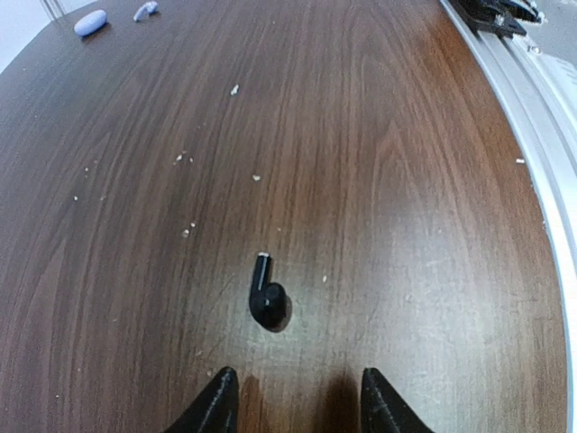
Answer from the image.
* **the black earbud tip-to-tip length:** 2.8 cm
* **width of the black earbud in scene:** 1.5 cm
* **the black earbud z distance from camera:** 11.3 cm
